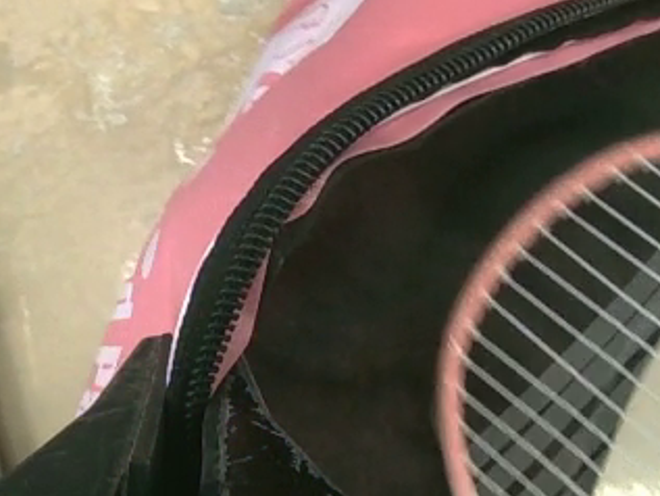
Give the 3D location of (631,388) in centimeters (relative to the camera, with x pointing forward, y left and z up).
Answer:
(35.1, -12.3, -5.8)

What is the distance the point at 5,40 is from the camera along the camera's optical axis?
0.397m

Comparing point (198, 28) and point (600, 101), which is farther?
point (198, 28)

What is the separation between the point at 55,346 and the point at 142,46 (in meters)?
0.153

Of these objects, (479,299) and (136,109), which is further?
(136,109)

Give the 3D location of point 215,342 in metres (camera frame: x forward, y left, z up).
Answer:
(0.109, 0.016, -0.013)

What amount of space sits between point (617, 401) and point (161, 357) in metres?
0.279

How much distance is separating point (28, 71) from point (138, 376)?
33.4 centimetres

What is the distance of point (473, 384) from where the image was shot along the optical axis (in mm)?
322

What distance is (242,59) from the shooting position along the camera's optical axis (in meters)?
0.381

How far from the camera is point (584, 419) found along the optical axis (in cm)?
33.9

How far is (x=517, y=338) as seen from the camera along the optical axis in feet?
1.070

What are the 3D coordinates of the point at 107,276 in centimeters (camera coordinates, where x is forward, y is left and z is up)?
(38.3, 10.8, -1.4)

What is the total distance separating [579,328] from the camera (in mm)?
331

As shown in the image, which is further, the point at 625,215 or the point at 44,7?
the point at 44,7

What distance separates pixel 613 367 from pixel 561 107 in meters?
0.107

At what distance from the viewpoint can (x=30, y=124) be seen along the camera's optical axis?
0.392 meters

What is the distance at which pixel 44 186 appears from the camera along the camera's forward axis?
390mm

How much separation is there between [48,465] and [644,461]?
0.322 metres

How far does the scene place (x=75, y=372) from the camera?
382 mm

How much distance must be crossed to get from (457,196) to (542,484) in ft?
0.391
